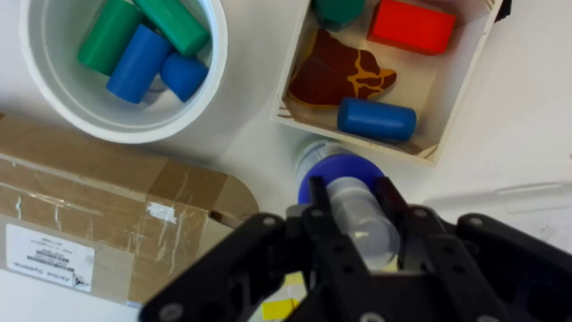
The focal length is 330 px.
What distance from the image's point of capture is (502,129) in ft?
1.000

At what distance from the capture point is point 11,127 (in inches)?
10.57

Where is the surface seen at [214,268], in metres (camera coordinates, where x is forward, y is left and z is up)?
(0.095, 0.022, -0.031)

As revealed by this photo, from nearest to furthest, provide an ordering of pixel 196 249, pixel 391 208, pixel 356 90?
pixel 391 208 < pixel 196 249 < pixel 356 90

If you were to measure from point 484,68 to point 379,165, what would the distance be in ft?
0.415

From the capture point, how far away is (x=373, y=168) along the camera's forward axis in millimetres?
178

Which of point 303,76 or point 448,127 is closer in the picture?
point 448,127

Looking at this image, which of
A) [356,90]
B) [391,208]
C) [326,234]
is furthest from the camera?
[356,90]

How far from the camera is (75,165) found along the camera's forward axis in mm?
260

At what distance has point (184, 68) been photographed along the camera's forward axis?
274 millimetres

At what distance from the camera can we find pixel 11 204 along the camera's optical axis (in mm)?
267

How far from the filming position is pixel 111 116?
0.880ft

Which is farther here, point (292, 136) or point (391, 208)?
point (292, 136)

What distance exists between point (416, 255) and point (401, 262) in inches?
0.96

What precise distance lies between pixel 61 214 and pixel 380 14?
302 millimetres

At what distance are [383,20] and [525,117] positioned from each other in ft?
0.542

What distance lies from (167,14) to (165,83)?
0.185ft

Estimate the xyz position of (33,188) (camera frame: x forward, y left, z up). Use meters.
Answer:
(0.260, 0.202, -0.021)

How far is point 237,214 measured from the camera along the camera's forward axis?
0.272 m

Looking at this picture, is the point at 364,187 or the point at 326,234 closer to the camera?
the point at 326,234

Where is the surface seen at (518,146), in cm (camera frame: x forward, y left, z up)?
(30.7, -21.5, 1.5)

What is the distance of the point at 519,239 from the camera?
10.9cm

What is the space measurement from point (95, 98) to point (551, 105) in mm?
400
